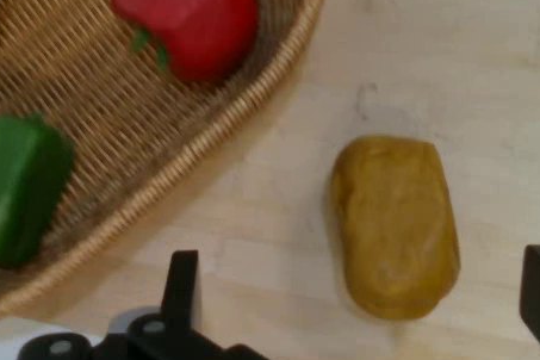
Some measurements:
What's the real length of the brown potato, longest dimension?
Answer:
90 millimetres
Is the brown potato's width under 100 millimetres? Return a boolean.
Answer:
True
